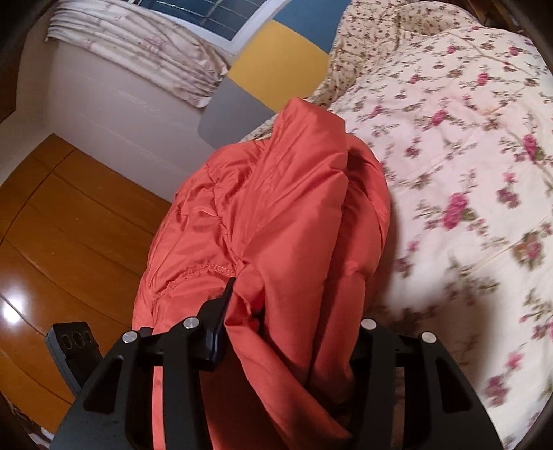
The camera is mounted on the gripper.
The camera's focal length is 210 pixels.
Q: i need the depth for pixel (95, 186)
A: 139 cm
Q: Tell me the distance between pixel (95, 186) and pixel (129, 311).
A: 116 cm
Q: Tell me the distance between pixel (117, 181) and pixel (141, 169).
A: 29 cm
